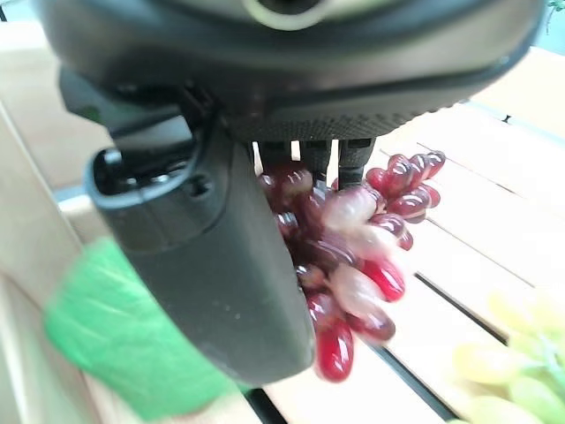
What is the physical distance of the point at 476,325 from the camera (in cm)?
17.6

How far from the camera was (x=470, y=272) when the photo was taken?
8.32 inches

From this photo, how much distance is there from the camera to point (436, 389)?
0.475ft

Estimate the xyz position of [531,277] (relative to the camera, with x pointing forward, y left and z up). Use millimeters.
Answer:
(211, -201, -47)

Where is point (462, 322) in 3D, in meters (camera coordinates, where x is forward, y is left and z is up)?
(0.178, -0.122, -0.070)

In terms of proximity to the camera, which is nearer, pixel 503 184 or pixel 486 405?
pixel 486 405

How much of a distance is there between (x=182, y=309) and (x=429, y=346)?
0.536ft

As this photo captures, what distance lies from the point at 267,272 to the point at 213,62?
4.6 cm

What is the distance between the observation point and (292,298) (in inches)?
2.98

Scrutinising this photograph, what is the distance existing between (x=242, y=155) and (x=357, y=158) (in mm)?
77

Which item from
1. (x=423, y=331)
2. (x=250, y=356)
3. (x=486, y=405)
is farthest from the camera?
(x=423, y=331)

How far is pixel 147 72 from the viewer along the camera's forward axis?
4.7 cm

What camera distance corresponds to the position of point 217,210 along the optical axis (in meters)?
0.05

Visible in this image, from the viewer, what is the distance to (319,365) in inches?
4.29

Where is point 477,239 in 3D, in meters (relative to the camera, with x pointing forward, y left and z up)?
(0.238, -0.177, -0.019)

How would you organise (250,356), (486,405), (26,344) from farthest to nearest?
(486,405)
(26,344)
(250,356)

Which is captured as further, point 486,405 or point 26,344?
point 486,405

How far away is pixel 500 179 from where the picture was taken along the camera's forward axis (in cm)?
28.1

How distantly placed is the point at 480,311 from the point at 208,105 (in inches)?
8.72

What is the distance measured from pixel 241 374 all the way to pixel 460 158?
13.05 inches

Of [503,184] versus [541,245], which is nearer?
[541,245]

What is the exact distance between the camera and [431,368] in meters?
0.15

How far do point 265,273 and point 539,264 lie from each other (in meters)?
0.27
